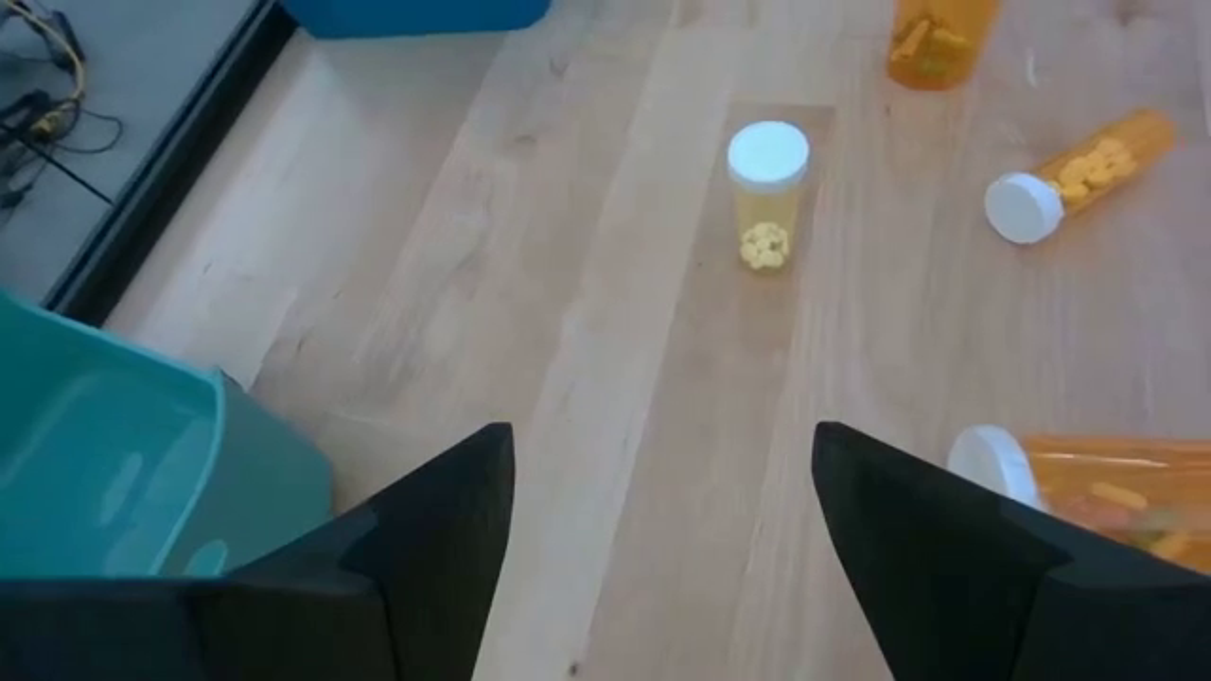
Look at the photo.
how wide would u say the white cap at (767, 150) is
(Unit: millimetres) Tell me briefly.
The white cap at (767, 150): about 26 millimetres.
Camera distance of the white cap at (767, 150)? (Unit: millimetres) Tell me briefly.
Around 203 millimetres.
